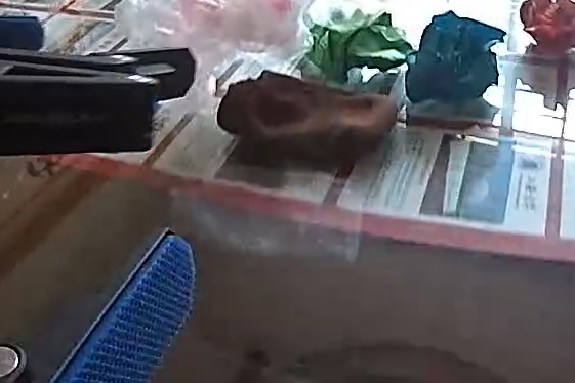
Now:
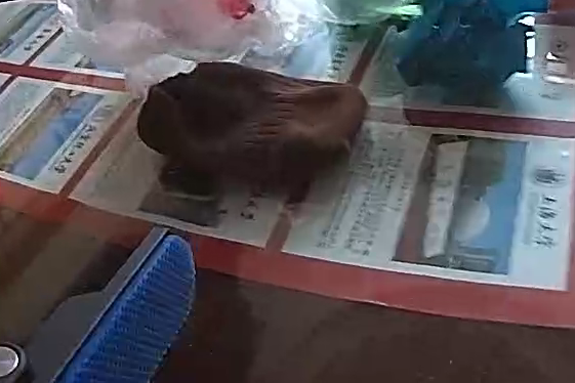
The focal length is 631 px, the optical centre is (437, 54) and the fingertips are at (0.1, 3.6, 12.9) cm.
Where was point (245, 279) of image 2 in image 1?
[306, 223]
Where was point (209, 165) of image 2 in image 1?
[274, 145]
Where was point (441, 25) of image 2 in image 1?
[441, 52]
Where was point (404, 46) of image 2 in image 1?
[411, 71]
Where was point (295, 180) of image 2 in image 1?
[344, 159]
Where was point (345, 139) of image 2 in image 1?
[385, 132]
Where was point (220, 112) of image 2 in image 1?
[280, 106]
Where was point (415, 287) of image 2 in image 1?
[435, 230]
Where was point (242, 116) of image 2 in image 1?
[300, 110]
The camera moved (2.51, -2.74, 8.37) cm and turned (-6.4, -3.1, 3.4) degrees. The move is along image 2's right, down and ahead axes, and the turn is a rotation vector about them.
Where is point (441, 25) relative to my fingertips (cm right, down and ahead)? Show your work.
In image 1: (441, 52)
Lens distortion: small
With the camera's turn undone = (441, 52) rotated by (6.4, 3.1, -3.4) degrees = (473, -20)
Shift in y = -20 - 25 = -45 px
Pixels from centre = -20 - 54 = -74 px
Depth = (focal length * move down - pixels from centre * move ahead) / shift = (631 * (-2.74) - (-74) * 8.37) / (-45) = (-1728.94 - (-619.38)) / (-45) = -1109.56 / (-45) = 24.7 cm
Right of the camera = (x - centre x) * depth / focal length = (441 - 437) * 24.7 / 631 = 0.2 cm
Down from the camera = (y - centre y) * depth / focal length = (25 - 54) * 24.7 / 631 = -1.1 cm
Offset = (right, down, depth) - fingertips = (0.2, -1.1, 24.7) - (0.1, 3.6, 12.9) = (0.1, -4.7, 11.8) cm
Would closing now pinch that exact spot? no
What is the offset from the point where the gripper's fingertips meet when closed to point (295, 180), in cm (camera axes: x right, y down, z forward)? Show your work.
In image 1: (344, 159)
Lens distortion: small
With the camera's turn undone = (344, 159) rotated by (6.4, 3.1, -3.4) degrees = (384, 91)
Shift in x = 384 - 295 = 89 px
Pixels from centre = 384 - 437 = -53 px
Depth = (focal length * move right - pixels from centre * move ahead) / shift = (631 * 2.51 - (-53) * 8.37) / 89 = (1583.81 - (-443.61)) / 89 = 2027.42 / 89 = 22.8 cm
Right of the camera ~ -5.3 cm
Down from the camera ~ 4.7 cm
Offset = (right, down, depth) - fingertips = (-5.3, 4.7, 22.8) - (0.1, 3.6, 12.9) = (-5.4, 1.1, 9.9) cm
Would closing now pinch that exact spot? no
